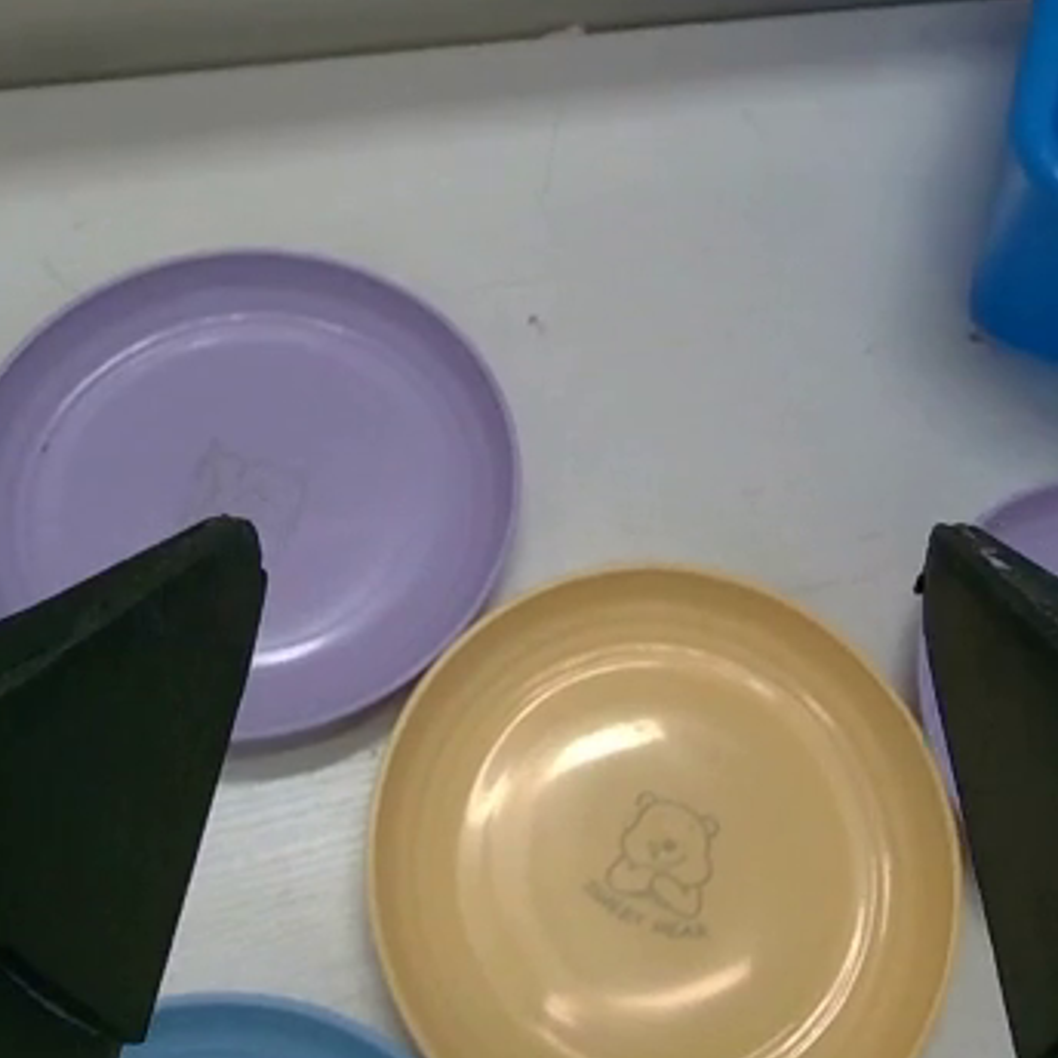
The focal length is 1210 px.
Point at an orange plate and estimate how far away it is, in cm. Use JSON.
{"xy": [668, 887], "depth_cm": 40.9}
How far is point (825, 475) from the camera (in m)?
0.510
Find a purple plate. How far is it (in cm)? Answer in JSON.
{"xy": [278, 389], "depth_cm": 48.0}
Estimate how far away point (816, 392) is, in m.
0.531
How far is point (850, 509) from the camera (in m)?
0.504
